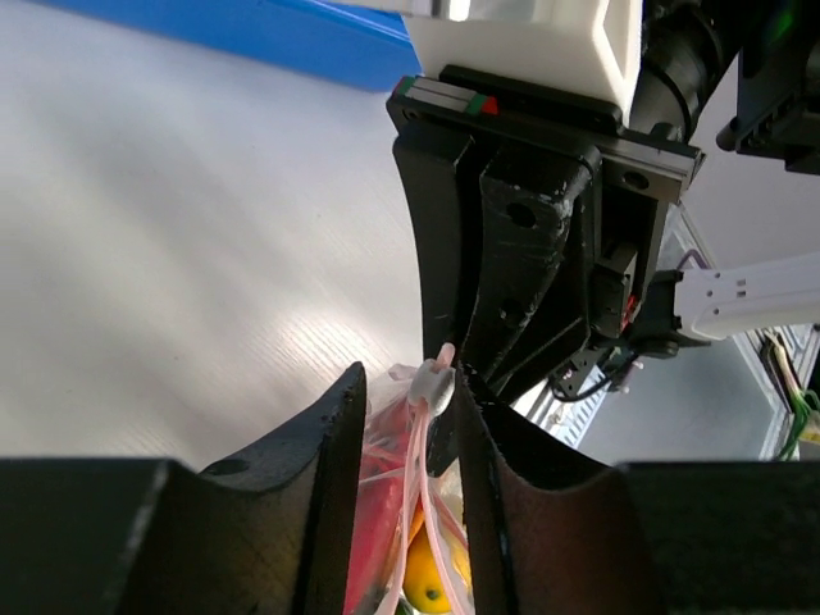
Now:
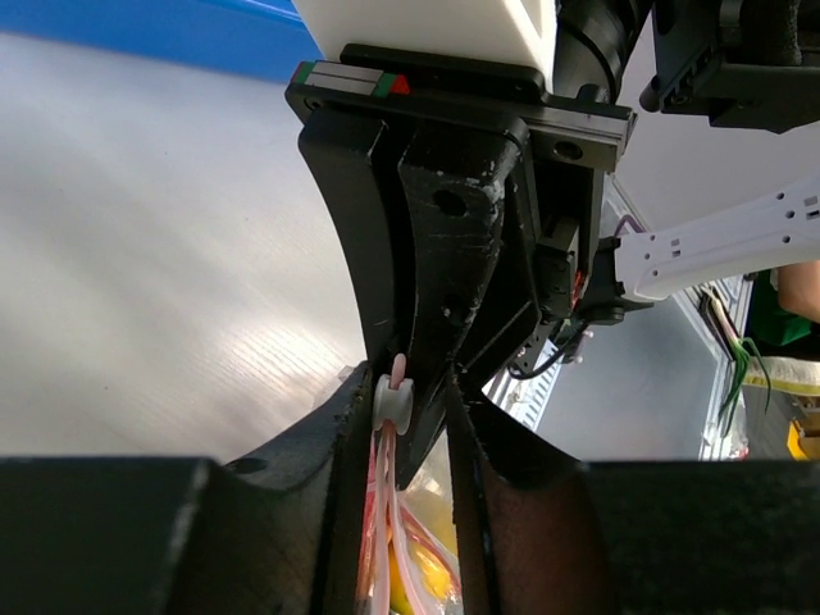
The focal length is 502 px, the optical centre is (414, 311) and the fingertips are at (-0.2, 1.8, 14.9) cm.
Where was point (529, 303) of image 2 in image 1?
[581, 319]
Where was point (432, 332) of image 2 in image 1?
[486, 331]
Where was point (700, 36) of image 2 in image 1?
[784, 84]
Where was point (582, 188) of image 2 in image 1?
[645, 217]
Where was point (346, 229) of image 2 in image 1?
[422, 229]
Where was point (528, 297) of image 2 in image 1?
[580, 314]
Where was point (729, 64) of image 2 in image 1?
[810, 113]
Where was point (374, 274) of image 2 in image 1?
[442, 272]
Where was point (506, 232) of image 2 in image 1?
[569, 248]
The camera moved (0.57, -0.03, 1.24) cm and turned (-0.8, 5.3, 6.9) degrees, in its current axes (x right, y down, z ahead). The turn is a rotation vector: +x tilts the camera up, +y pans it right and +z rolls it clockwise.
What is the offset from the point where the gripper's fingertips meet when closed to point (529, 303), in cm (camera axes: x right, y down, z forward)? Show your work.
Match in image 1: (581, 319)
Lens distortion: small
Without the rotation = (581, 319) rotated by (0.8, -5.3, -6.9) degrees = (530, 295)
Disparity in y = 295 - 303 = -8 px, too small to triangulate
Estimated depth ≈ 16.7 cm
Right of the camera = (x - centre x) × depth / focal length = (529 - 414) × 16.7 / 502 = 3.8 cm
Down from the camera = (y - centre y) × depth / focal length = (303 - 311) × 16.7 / 502 = -0.3 cm
Offset = (right, down, depth) - fingertips = (3.8, -0.3, 16.7) - (-0.2, 1.8, 14.9) = (4.0, -2.1, 1.8) cm
Would the fingertips close on that exact spot? no
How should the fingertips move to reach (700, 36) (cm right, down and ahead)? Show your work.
Match in image 1: (784, 84)
Lens distortion: too large to triangulate
Estimated depth ≈ 16.1 cm
Right of the camera ≈ 9.3 cm
Down from the camera ≈ -8.9 cm
Offset = (right, down, depth) - fingertips = (9.3, -8.9, 16.1) - (-0.2, 1.8, 14.9) = (9.5, -10.7, 1.2) cm
Would the fingertips close on that exact spot? no
